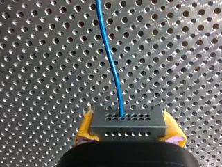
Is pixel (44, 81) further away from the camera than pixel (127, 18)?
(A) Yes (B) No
A
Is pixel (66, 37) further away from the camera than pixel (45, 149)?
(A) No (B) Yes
A
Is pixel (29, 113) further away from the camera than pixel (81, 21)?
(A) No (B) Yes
B
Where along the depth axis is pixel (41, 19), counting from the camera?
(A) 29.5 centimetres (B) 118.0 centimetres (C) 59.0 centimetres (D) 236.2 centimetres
A
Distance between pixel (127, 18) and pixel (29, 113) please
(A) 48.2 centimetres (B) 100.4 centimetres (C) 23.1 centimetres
C
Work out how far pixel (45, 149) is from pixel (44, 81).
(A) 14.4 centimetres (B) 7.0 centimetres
A
